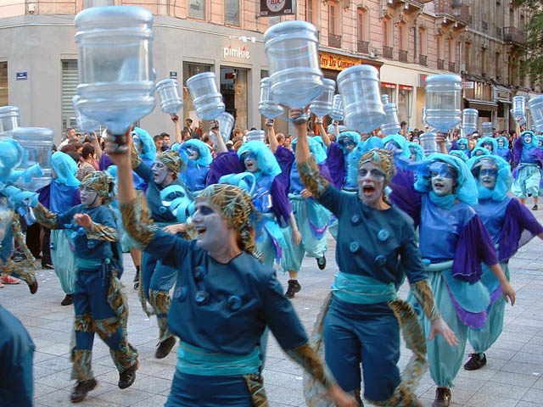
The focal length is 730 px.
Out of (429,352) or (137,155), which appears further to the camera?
(137,155)

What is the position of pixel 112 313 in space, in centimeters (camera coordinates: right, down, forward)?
(-124, 85, 571)

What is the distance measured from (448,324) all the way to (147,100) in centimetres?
336

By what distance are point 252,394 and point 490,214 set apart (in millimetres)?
3807

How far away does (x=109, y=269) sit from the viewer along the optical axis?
5.85 m

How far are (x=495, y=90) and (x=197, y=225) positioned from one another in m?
51.0

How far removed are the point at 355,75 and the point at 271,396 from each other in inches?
122

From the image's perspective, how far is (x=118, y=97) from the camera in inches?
120

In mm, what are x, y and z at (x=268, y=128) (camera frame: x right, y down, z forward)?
(-45, -1131, 11062)

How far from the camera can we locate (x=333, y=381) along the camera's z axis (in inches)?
134

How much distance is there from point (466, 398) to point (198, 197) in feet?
11.2

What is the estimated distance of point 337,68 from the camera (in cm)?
3116

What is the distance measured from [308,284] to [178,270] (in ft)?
22.5

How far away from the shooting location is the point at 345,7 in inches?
1252

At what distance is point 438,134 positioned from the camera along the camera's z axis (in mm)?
7238

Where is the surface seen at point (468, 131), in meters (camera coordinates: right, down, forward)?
(4.10, -1.51, 15.25)

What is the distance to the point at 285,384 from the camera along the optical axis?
595cm

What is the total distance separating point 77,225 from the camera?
598cm

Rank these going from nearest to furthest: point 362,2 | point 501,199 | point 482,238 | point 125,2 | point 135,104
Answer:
point 135,104 < point 482,238 < point 501,199 < point 125,2 < point 362,2

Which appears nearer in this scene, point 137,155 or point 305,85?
point 305,85

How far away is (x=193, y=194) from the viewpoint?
8.02 meters

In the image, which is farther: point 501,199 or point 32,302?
point 32,302

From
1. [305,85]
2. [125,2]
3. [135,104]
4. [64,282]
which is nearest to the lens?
[135,104]
